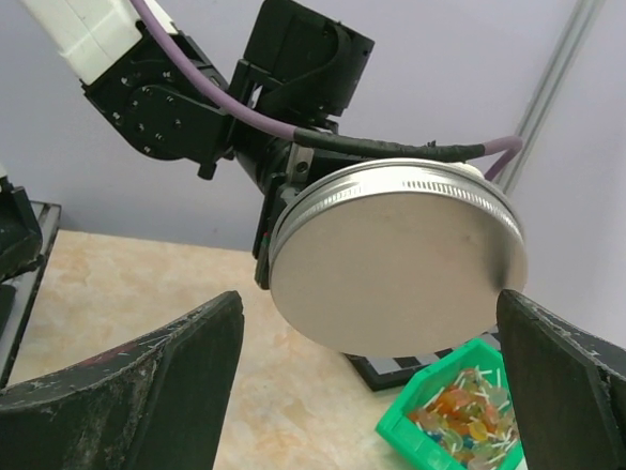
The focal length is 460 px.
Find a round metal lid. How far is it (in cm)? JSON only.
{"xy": [397, 243], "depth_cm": 13.8}
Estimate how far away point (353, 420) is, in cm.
48.5
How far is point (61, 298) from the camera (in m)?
0.490
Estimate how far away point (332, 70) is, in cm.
27.8
